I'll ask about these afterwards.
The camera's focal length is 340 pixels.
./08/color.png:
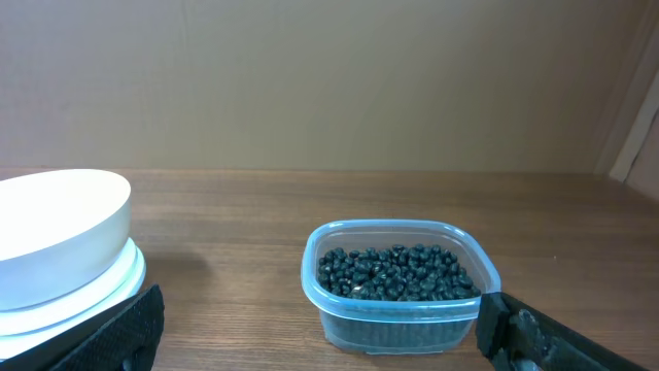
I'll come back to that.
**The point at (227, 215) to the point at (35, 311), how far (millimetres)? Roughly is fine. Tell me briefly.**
Estimated: 243mm.

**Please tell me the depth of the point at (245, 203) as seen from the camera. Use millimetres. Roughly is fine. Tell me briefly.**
Roughly 519mm from the viewpoint.

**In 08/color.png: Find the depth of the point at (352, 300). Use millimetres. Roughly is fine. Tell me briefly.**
That's 247mm.

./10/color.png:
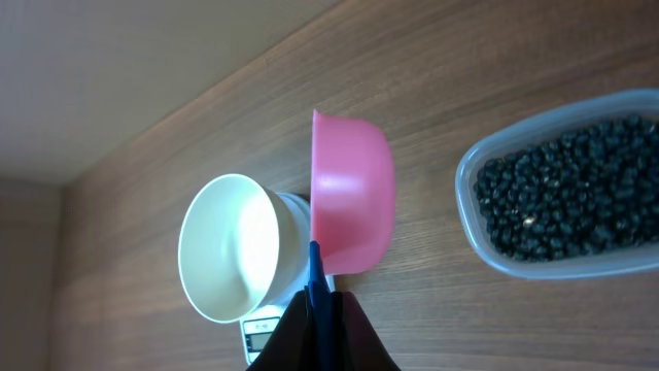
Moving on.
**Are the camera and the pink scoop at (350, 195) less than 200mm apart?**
yes

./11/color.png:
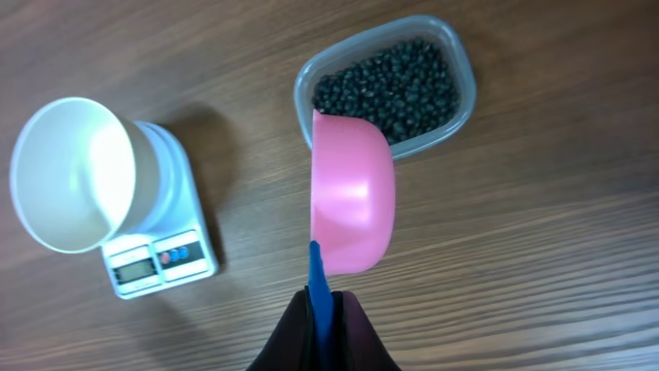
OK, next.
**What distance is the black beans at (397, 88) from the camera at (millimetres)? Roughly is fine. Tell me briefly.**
Maybe 334mm.

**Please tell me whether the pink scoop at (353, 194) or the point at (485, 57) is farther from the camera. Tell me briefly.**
My answer is the point at (485, 57).

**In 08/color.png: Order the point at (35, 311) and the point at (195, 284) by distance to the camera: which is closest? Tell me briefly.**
The point at (35, 311) is closer.

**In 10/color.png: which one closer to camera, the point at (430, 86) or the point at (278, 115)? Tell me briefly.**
Closer: the point at (430, 86)

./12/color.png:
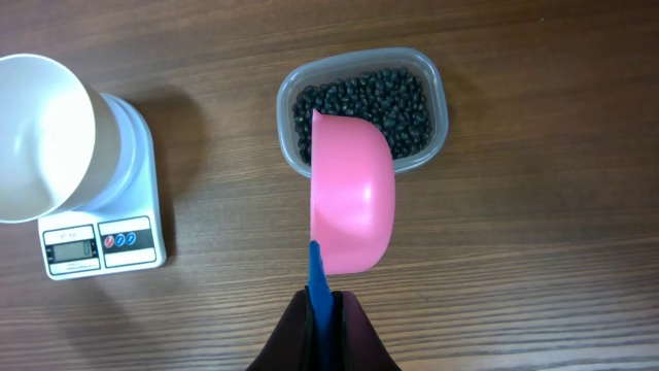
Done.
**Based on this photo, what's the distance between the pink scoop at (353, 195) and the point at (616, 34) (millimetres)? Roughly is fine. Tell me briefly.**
It's about 432mm.

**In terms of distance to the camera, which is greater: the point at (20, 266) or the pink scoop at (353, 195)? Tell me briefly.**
The point at (20, 266) is the farther one.

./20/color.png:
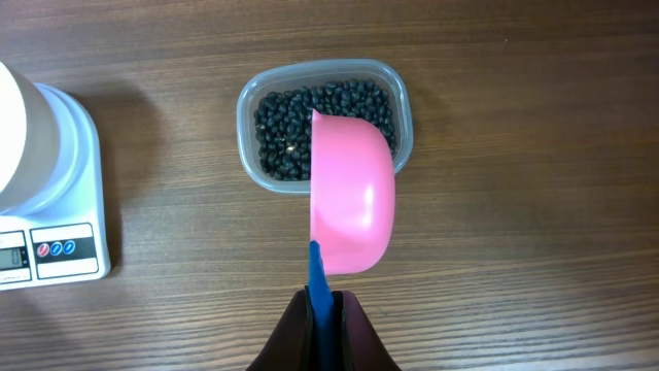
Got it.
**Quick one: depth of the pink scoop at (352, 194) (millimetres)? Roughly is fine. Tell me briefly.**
I'd estimate 129mm.

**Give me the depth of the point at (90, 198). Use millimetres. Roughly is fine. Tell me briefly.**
355mm.

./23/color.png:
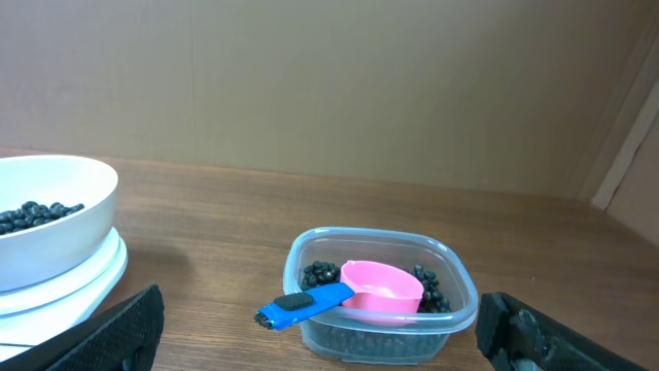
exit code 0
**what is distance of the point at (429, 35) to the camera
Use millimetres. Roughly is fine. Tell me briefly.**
The depth is 536mm.

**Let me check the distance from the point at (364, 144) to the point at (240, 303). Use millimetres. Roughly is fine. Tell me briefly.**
approx 376mm

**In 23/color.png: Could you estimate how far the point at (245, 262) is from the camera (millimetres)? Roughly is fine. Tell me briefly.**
Roughly 391mm from the viewpoint.

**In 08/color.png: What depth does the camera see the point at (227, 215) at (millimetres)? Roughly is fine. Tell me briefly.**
About 487mm.

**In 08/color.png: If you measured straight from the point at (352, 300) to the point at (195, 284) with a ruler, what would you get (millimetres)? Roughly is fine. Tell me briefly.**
It comes to 198mm.

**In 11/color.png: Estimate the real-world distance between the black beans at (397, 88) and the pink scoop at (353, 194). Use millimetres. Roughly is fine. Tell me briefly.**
Straight line: 238mm.

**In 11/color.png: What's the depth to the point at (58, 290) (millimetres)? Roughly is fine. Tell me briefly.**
Approximately 488mm.

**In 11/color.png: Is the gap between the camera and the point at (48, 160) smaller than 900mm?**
yes

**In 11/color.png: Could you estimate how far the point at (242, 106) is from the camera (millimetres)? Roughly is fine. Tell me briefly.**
It's roughly 423mm from the lens.

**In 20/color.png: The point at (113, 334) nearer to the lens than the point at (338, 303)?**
no

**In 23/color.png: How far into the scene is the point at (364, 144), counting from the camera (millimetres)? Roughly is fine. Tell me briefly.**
Roughly 617mm.

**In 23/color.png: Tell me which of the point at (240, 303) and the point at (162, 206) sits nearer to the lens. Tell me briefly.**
The point at (240, 303) is closest.

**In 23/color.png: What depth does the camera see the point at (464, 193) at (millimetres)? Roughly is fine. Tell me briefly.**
The camera is 631mm from the point at (464, 193).

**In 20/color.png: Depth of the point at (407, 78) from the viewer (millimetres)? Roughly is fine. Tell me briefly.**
Approximately 386mm.

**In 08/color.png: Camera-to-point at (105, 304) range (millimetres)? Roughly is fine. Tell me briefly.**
It's about 302mm away.

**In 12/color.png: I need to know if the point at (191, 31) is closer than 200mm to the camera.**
no

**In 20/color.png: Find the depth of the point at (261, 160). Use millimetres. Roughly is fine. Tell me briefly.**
Maybe 329mm.

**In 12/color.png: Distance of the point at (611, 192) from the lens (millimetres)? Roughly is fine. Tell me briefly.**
Close to 359mm.

